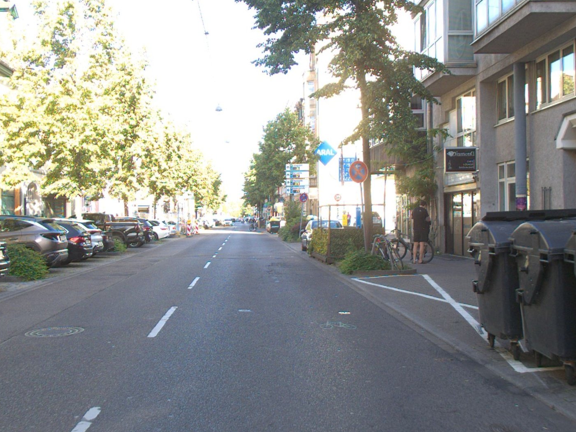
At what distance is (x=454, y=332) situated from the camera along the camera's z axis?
356 inches

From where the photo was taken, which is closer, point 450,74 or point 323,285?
point 323,285

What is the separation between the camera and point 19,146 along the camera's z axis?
28.2 metres

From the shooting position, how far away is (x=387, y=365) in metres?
7.03

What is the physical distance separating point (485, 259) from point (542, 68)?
42.2 ft

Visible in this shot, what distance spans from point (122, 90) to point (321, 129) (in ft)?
122

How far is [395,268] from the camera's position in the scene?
702 inches

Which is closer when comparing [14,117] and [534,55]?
[534,55]

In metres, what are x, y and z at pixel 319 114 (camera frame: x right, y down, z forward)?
(3.07, -9.40, 64.31)

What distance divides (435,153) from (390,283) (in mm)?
11882

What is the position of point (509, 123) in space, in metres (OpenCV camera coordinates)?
(6.68, -2.66, 20.31)

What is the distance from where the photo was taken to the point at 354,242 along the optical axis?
773 inches

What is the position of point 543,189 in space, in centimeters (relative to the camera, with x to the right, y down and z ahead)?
(685, -68, 1811)

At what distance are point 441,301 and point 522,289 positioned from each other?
17.2 ft

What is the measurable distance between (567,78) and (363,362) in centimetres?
1268

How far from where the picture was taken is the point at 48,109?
2791cm

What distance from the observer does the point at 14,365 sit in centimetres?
688

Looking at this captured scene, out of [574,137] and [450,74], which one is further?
[450,74]

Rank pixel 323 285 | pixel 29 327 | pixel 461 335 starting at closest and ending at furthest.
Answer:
pixel 461 335
pixel 29 327
pixel 323 285

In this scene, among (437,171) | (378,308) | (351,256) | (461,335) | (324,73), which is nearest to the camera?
(461,335)

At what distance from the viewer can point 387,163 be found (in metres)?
26.4

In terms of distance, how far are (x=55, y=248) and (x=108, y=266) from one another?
11.9 ft

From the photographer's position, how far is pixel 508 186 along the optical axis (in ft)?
68.5
